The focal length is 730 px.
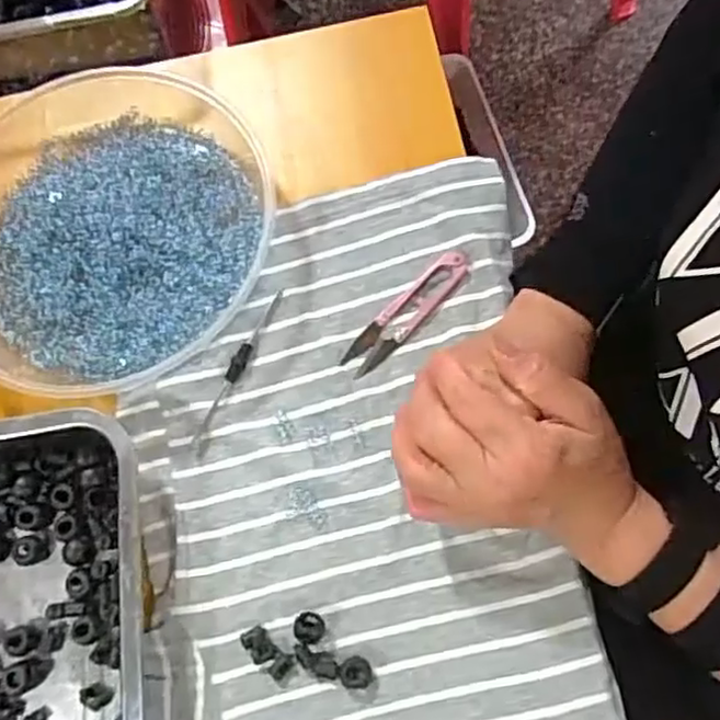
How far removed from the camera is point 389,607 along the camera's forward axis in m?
0.43

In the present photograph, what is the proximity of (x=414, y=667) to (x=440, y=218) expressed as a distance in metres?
0.28

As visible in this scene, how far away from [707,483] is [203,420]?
30.7cm

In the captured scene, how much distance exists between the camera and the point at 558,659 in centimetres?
41.4

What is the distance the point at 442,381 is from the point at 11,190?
0.36 metres

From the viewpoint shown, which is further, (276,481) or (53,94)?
(53,94)

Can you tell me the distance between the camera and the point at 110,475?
0.45 metres

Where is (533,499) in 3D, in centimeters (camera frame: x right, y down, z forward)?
(8.7, 6.9, 36.4)

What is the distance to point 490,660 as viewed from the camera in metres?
0.42

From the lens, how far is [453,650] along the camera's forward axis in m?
0.42

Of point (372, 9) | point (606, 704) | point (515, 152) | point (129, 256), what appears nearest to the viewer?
point (606, 704)

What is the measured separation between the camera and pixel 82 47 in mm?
583

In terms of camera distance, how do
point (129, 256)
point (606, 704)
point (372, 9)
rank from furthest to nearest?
point (372, 9)
point (129, 256)
point (606, 704)

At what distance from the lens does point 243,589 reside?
443 millimetres

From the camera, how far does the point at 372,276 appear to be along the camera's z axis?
48.5 cm

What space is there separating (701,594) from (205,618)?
27.6 centimetres

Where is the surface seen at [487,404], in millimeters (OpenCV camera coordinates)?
(64, 23, 367)

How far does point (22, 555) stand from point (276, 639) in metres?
0.16

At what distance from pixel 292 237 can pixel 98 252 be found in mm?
127

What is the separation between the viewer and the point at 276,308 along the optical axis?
0.49 metres

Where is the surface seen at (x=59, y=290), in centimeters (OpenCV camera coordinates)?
(-19.7, -4.6, 48.8)

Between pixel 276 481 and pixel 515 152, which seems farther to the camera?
pixel 515 152

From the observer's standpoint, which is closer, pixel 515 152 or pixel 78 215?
pixel 78 215
